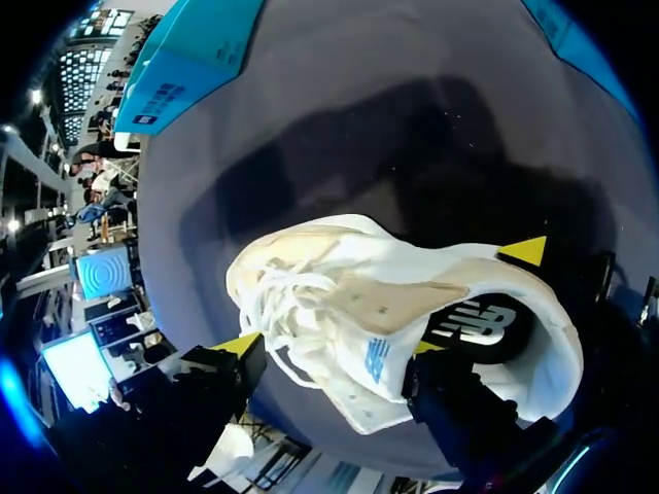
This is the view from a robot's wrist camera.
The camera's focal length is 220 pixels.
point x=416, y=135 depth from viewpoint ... 5.8 inches
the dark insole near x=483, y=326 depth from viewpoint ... 4.6 inches
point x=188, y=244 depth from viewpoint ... 13.2 inches
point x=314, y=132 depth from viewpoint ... 7.4 inches
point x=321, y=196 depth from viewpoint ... 7.8 inches
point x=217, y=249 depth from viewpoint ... 11.4 inches
